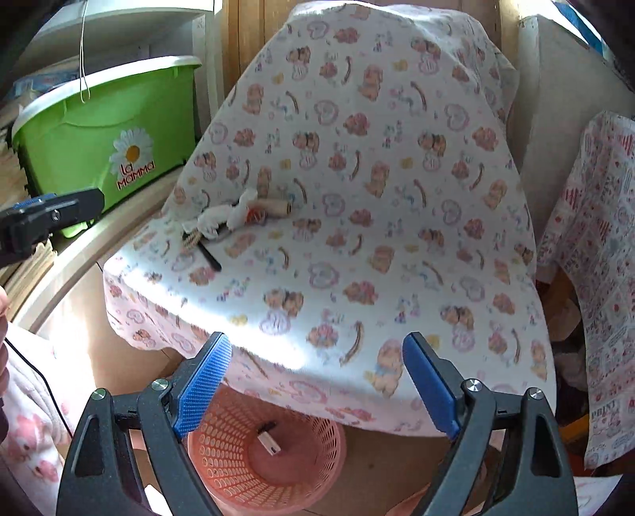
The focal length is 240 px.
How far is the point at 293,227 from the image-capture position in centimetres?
31.6

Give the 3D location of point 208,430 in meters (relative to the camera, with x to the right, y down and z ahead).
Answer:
(-0.189, 0.283, 0.322)

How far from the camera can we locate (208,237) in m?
0.29

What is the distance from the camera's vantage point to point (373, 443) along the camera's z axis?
439 mm

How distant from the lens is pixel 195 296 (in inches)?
8.87

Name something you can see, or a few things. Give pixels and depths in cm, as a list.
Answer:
- pink perforated plastic basket [274,457]: 41.9 cm

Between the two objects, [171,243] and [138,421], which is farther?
[171,243]

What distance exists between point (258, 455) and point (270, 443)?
8.2cm

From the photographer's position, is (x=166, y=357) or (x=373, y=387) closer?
(x=373, y=387)

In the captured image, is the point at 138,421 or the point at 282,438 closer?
the point at 138,421

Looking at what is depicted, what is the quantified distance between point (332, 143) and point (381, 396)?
297 millimetres

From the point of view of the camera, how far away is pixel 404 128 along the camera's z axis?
10.18 inches

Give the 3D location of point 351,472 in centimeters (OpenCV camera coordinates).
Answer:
(7.5, 45.2, 39.2)

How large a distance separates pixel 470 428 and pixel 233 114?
1.319 ft

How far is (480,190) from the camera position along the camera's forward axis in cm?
26.6

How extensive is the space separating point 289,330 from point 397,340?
9.1 centimetres

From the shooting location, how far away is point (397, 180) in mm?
298

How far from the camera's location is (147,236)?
1.020 ft
